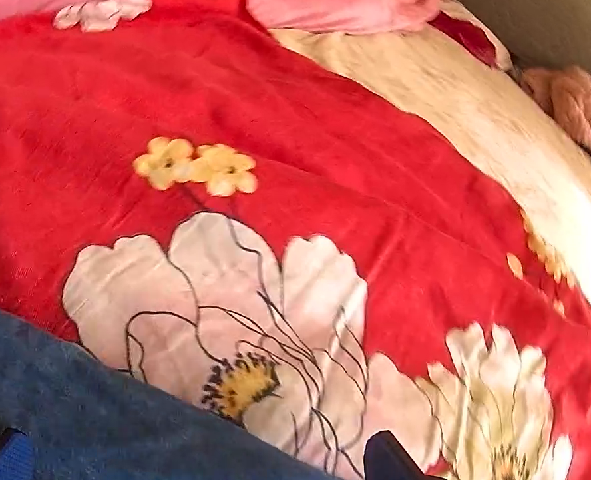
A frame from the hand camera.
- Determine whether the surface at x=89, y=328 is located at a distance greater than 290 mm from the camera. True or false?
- false
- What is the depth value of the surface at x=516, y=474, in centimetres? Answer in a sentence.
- The surface at x=516, y=474 lies at roughly 16.0 cm from the camera.
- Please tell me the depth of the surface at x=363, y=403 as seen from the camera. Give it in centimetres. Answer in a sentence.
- In this image, the depth of the surface at x=363, y=403 is roughly 14.4 cm.
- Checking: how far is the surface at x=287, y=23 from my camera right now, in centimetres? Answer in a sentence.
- The surface at x=287, y=23 appears at a camera distance of 47.9 cm.
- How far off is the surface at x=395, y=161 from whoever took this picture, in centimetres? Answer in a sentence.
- In camera coordinates, the surface at x=395, y=161 has a depth of 26.4 cm.
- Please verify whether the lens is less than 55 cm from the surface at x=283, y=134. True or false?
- true
